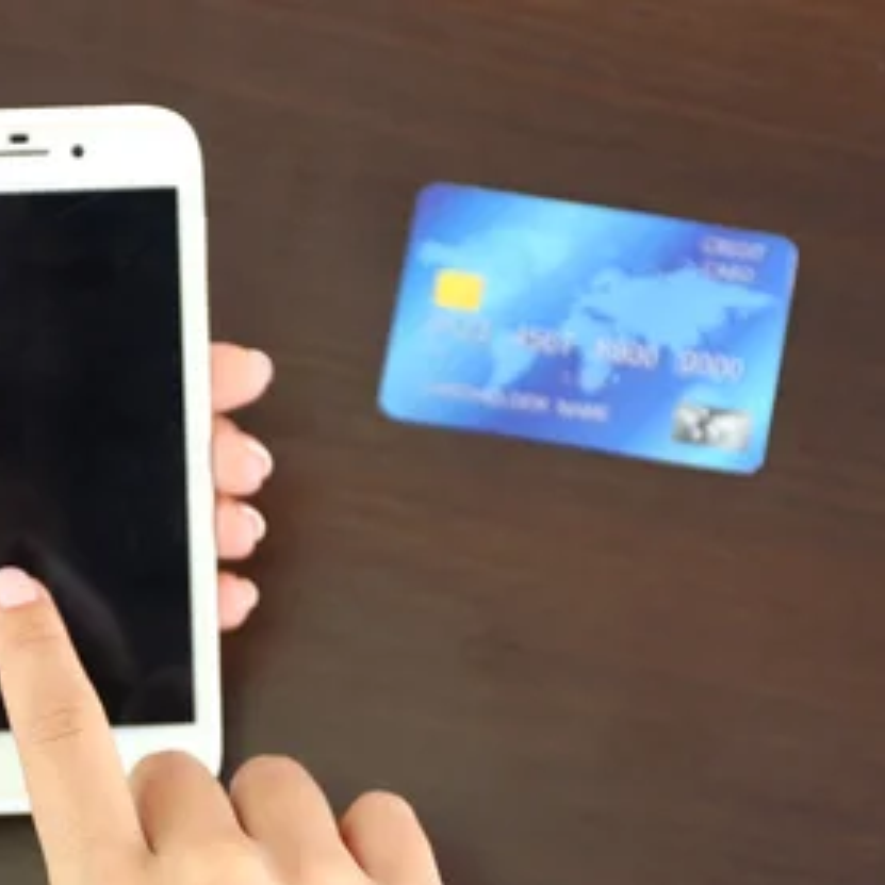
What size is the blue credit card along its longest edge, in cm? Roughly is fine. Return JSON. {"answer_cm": 8}
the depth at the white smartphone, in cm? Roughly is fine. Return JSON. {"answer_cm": 55}
